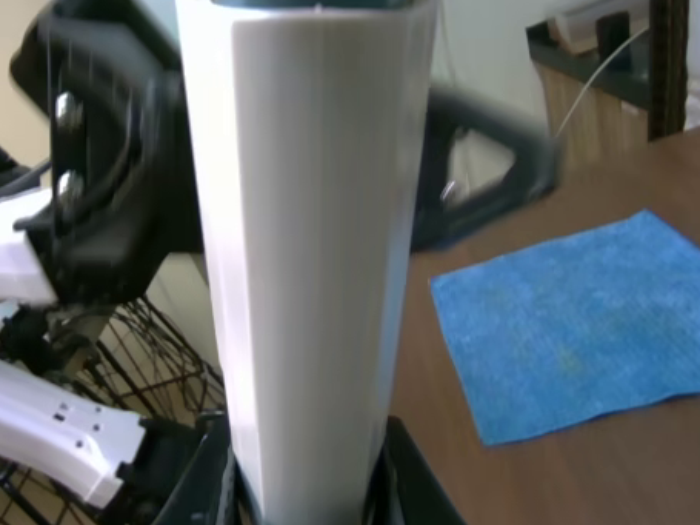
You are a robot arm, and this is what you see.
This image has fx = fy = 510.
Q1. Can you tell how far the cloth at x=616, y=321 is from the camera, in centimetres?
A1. The cloth at x=616, y=321 sits about 58.3 centimetres away.

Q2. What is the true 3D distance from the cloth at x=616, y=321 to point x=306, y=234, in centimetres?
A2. Looks like 60.8 centimetres.

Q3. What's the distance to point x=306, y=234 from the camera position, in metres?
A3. I'd say 0.057 metres.

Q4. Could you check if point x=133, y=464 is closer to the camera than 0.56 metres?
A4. Yes

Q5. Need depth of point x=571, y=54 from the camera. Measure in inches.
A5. About 55.0 inches from the camera.

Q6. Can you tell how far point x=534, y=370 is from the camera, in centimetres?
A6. Point x=534, y=370 sits about 56.1 centimetres away.

